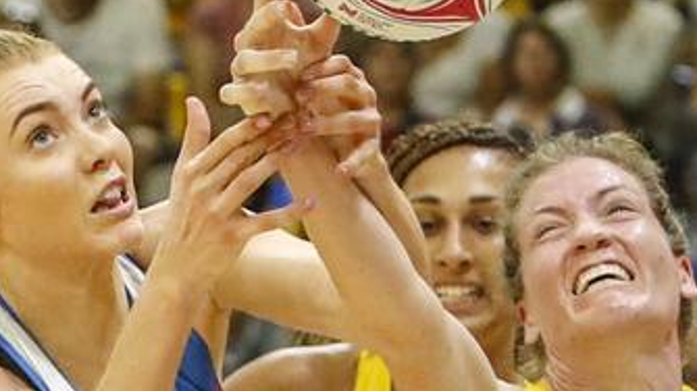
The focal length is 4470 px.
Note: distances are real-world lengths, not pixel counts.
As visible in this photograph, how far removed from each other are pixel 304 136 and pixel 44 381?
2.89ft

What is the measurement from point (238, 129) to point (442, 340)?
52cm

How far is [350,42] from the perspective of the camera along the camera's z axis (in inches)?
645

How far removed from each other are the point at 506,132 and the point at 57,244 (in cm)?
213

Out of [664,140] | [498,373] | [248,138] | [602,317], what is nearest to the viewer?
[248,138]

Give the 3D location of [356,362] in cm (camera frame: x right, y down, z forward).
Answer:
(2, 31, 825)

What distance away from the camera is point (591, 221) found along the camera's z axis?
722cm

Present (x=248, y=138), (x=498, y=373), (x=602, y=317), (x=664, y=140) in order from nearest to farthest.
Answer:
(x=248, y=138) → (x=602, y=317) → (x=498, y=373) → (x=664, y=140)

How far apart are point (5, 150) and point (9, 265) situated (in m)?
0.24

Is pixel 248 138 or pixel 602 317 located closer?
pixel 248 138

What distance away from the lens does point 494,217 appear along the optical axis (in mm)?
8436

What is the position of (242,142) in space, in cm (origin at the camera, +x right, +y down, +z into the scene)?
(-14, -7, 596)

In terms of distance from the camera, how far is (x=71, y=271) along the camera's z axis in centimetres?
699

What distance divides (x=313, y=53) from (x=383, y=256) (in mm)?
339

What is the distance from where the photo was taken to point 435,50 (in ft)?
54.9

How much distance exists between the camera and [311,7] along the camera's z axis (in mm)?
16299

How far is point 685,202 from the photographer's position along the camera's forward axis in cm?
1530

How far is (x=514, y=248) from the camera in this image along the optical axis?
291 inches

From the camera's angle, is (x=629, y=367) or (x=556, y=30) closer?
(x=629, y=367)

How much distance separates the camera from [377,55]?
53.2ft

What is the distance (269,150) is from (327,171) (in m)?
0.17

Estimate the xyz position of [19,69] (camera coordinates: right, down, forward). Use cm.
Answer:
(-51, -20, 694)

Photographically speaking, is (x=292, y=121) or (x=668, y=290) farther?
(x=668, y=290)
